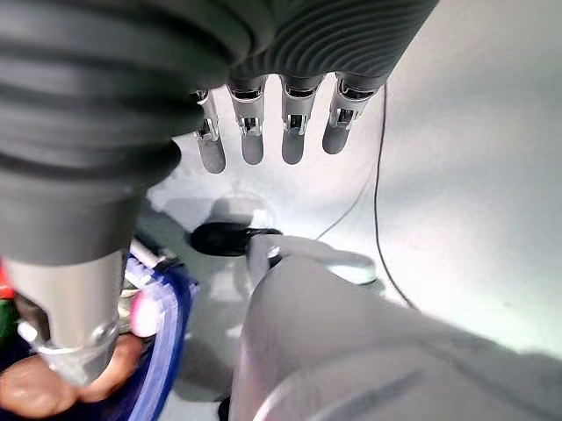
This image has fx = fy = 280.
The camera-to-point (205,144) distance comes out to 16 centimeters.
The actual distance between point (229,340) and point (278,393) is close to 55 centimeters.
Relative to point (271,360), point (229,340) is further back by 47 centimeters.
